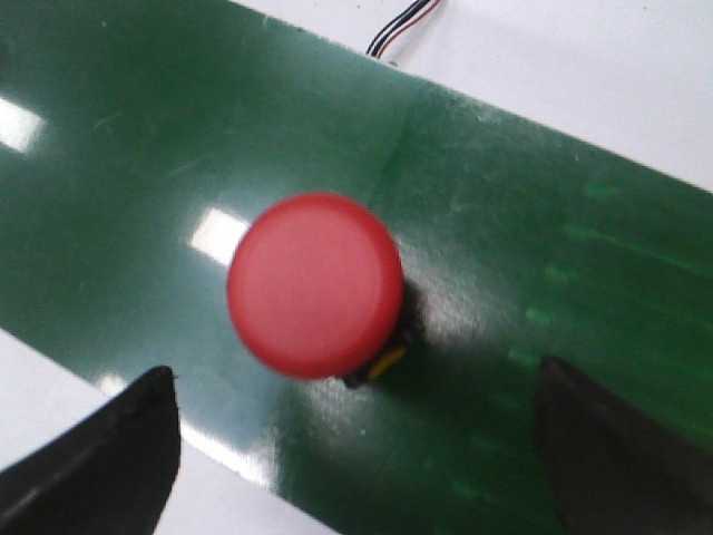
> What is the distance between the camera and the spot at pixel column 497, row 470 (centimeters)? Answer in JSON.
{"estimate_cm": 17.2}
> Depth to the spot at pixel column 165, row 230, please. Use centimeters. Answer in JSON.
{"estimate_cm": 20.2}
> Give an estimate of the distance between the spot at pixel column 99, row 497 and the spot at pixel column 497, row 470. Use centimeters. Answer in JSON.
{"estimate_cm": 12.7}
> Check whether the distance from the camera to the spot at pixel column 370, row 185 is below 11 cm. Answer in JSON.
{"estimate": false}
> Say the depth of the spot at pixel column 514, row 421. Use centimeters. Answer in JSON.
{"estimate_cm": 17.4}
